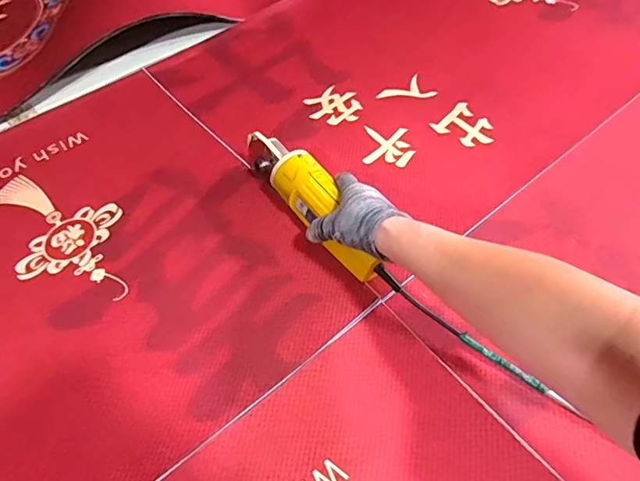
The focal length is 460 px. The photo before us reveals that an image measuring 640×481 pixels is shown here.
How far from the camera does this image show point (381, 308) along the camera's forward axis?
1.652ft

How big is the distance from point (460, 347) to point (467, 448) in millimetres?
97

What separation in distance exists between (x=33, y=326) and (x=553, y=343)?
0.529 meters

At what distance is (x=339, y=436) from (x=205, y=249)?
0.265m

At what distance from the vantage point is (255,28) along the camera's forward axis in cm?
82.9

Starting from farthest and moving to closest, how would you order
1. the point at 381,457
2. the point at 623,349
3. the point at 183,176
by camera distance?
the point at 183,176 → the point at 381,457 → the point at 623,349

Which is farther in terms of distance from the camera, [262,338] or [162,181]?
[162,181]

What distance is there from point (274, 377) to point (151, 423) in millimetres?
128

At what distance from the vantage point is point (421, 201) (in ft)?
1.941

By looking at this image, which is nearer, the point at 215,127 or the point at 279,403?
the point at 279,403

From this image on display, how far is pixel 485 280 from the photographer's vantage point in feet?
1.096

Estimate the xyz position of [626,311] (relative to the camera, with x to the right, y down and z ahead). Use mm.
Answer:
(176, 41, 263)

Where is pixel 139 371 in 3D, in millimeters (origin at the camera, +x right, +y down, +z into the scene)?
(-190, 138, 483)

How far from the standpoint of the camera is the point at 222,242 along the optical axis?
559 mm

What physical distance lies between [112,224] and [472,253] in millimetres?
456

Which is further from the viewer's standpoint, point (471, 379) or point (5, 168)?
point (5, 168)

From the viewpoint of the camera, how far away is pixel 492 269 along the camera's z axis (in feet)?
1.088

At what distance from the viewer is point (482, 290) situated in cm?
33.6

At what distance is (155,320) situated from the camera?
0.512m

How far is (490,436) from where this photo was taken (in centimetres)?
42.7

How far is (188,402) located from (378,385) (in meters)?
0.192

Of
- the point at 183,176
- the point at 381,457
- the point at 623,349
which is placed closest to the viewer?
the point at 623,349

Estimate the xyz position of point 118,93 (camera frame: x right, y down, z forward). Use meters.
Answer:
(-0.329, -0.240, 0.746)
